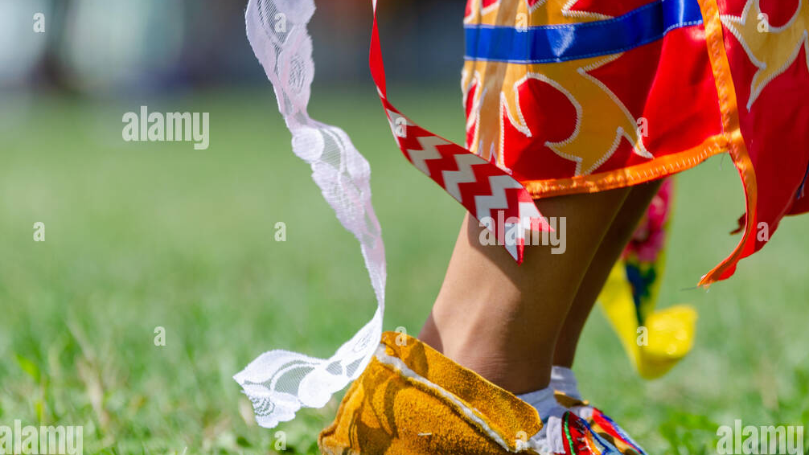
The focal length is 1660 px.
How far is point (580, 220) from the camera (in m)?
0.944
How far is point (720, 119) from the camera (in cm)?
91.6
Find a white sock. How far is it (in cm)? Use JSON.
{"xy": [548, 420], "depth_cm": 98.1}
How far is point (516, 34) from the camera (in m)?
0.938
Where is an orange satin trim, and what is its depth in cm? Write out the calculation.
Location: (630, 173)
Edge pixels: (531, 195), (728, 149)
Span in pixels = sqrt((728 - 531)**2 + (195 - 149)**2) = 202 px
Physical span ~ 11.3 cm
Depth = focal length * physical span / span in pixels = 1660 * 11.3 / 202 = 92.9 cm
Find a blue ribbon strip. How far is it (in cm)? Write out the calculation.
Location: (584, 34)
Edge pixels: (466, 55), (699, 14)
Span in pixels = sqrt((699 - 466)**2 + (55 - 14)**2) = 237 px
Physical span ~ 13.1 cm
Depth = focal length * physical span / span in pixels = 1660 * 13.1 / 237 = 91.8 cm
